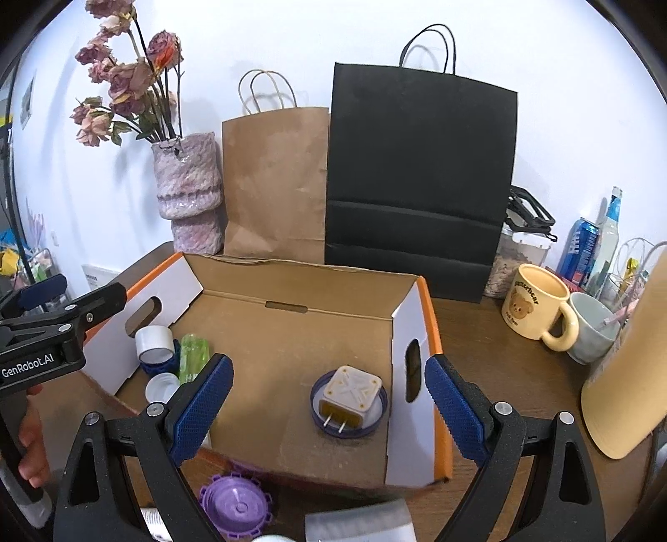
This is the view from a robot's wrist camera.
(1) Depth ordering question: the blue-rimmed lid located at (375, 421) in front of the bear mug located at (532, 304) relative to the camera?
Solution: yes
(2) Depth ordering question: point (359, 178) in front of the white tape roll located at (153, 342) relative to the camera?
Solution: no
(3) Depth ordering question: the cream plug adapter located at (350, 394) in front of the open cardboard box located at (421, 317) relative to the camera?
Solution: yes
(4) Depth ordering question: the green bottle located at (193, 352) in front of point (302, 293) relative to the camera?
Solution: yes
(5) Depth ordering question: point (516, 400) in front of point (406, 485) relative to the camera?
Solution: no
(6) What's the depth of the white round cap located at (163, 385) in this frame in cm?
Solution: The depth is 19.5 cm.
